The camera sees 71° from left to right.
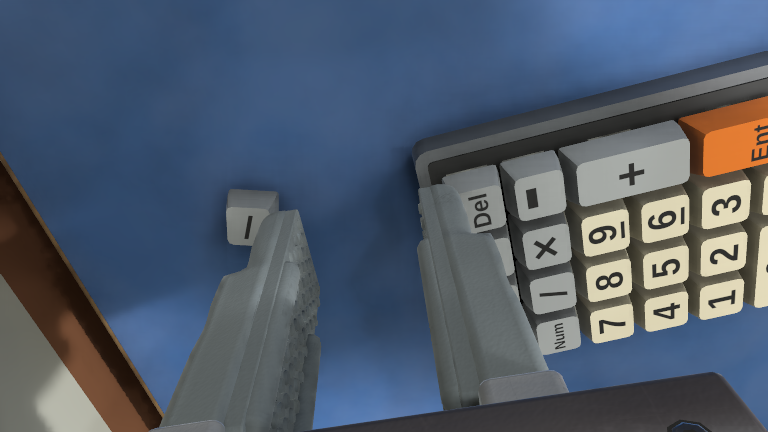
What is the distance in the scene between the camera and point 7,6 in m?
0.16

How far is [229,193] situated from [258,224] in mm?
16

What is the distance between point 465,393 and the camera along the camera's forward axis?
80 mm

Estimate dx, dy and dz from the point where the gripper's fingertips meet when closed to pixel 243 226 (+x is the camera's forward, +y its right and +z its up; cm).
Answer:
(3.4, -4.4, 0.3)

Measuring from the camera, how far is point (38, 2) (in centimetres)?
16.3

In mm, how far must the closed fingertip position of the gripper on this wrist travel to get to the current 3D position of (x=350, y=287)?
66

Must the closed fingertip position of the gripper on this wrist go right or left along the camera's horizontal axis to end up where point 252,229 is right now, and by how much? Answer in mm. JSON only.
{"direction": "left", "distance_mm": 41}

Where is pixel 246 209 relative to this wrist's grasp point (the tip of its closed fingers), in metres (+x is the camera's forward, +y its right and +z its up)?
(0.031, -0.043, 0.009)

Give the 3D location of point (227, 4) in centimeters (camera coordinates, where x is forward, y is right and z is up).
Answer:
(16.5, -4.8, 6.5)

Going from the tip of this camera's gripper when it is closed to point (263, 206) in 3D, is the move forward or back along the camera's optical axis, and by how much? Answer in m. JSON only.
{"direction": "forward", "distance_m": 0.033}

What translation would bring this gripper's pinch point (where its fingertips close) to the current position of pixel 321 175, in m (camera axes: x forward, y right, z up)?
(0.039, -0.018, 0.022)

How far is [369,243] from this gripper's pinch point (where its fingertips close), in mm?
53

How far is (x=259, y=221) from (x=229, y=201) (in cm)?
1.3

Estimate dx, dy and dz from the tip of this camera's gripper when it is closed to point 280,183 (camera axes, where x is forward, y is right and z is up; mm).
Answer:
(40, -32, 19)

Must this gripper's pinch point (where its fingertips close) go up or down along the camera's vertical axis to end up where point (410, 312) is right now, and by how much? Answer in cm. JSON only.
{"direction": "down", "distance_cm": 3.3}

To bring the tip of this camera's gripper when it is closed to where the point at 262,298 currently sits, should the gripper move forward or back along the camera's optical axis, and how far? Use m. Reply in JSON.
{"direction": "back", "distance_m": 0.042}

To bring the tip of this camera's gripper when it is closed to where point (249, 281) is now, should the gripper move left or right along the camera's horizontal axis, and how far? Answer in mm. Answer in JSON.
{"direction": "left", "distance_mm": 24}

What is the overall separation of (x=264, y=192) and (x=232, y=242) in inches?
0.83

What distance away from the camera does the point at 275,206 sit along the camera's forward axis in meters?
0.19

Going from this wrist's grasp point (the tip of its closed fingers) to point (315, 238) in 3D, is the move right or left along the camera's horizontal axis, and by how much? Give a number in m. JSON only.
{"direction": "left", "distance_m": 0.021}
